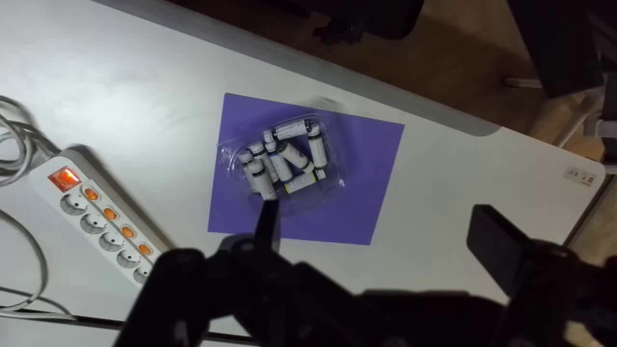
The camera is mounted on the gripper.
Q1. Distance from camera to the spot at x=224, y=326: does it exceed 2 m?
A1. no

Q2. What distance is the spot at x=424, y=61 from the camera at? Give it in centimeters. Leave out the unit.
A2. 149.2

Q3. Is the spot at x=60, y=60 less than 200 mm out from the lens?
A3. no

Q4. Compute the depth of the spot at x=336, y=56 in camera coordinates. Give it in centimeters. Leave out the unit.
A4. 142.1

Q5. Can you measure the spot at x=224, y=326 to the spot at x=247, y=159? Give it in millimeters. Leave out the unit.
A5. 390

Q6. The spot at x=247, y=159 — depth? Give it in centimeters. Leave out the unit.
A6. 59.4

